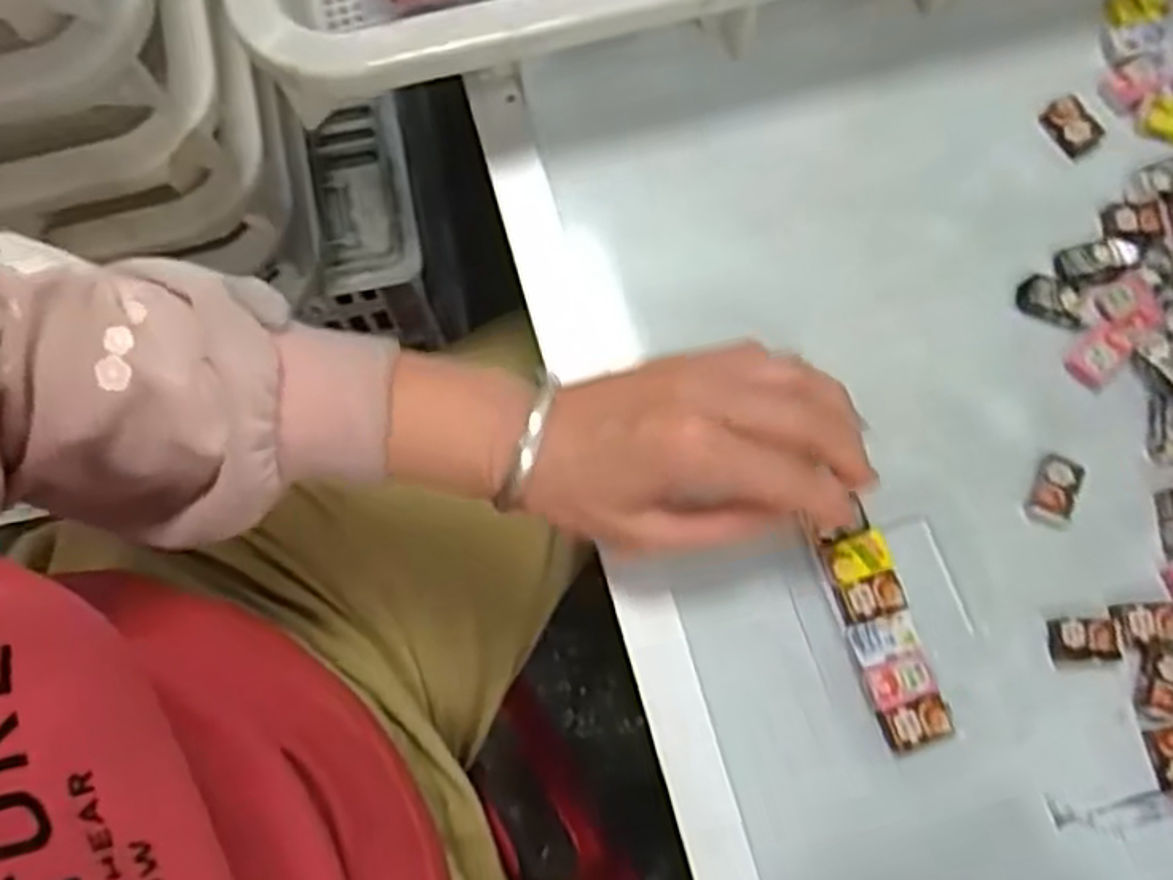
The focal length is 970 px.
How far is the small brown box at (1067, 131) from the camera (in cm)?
44.8
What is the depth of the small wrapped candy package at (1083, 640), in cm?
39.1
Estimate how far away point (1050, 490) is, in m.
0.402
